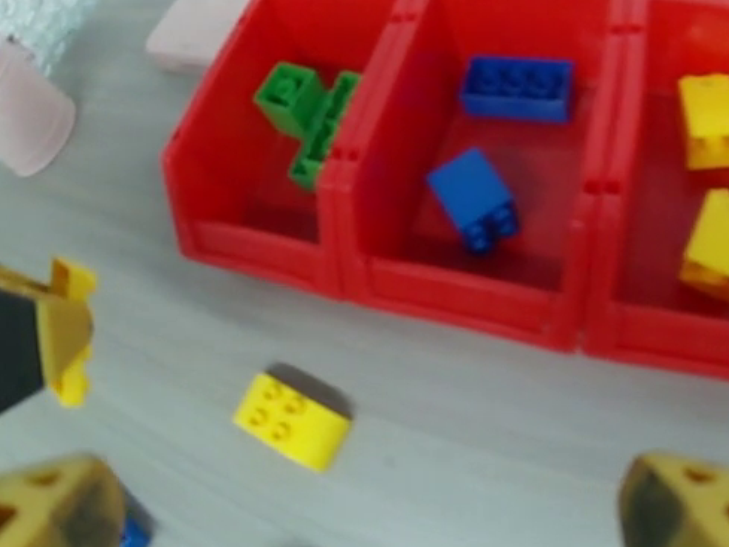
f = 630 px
Scanning the photo bottom row first and moving up, which gets encountered earlier, the blue lego at <470, 190> or the small green square plastic brick at <288, 94>?

the blue lego

If a loop walks image rows from top to bottom, which of the blue lego at <470, 190> or the yellow lego at <276, 413> does it hit last?

the yellow lego

